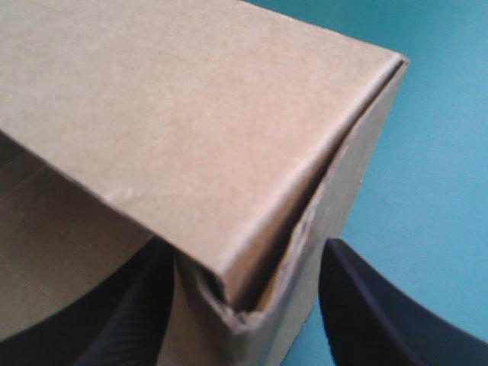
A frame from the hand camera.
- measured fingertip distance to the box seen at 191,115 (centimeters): 5
